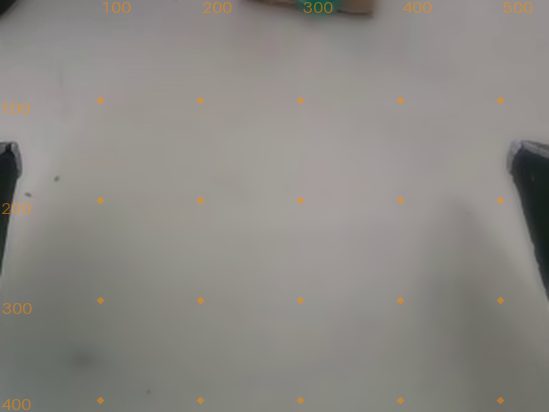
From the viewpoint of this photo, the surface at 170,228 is 10.6 centimetres away.
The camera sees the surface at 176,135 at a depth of 11.7 centimetres.
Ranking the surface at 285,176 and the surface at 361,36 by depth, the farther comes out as the surface at 361,36.
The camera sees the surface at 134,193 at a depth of 10.9 centimetres.
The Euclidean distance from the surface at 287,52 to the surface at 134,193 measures 4.4 centimetres.
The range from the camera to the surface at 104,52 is 12.9 centimetres.
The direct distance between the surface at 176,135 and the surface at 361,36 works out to 4.6 centimetres.
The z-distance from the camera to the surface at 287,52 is 13.5 centimetres.
